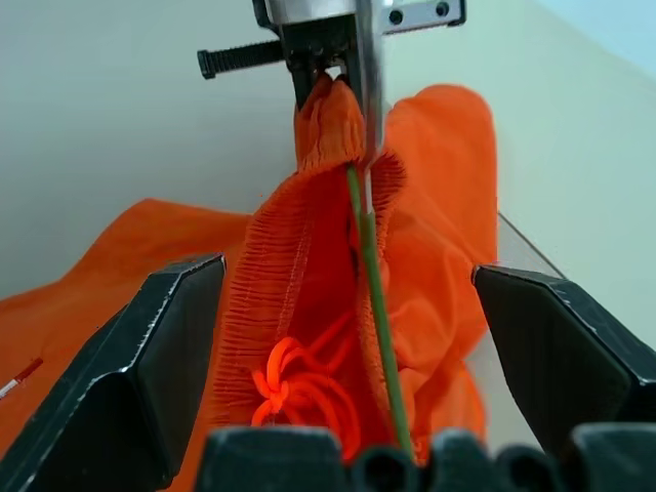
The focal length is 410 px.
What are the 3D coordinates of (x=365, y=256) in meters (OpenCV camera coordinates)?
(0.013, 0.003, 0.122)

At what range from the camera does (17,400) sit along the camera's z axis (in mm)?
193

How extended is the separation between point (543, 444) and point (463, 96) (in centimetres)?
26.7

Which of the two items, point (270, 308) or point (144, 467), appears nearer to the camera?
point (144, 467)

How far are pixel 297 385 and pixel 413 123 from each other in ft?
0.63

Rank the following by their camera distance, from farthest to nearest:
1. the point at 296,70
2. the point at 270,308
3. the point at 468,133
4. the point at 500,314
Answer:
the point at 468,133 > the point at 296,70 > the point at 270,308 > the point at 500,314

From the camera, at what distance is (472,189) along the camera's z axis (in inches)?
10.28

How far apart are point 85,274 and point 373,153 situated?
7.08 inches

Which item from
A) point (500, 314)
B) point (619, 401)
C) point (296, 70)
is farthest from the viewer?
point (296, 70)

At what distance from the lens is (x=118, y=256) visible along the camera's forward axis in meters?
0.23

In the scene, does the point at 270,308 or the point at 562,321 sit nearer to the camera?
the point at 562,321

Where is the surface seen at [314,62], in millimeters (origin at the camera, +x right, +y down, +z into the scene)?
(-4, -82, 181)

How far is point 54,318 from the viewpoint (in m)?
0.20

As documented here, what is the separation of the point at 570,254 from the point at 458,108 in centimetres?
13.3

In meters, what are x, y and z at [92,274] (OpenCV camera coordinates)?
(-0.127, 0.016, 0.223)

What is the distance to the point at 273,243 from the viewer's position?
128mm

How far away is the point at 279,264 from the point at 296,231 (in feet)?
0.04

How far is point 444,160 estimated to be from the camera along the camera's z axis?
262mm

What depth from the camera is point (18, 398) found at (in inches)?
7.63

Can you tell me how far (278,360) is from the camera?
13.2 cm

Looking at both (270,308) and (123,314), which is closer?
(123,314)

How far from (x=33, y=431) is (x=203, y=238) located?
0.609ft

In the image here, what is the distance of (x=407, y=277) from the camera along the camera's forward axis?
7.09 inches
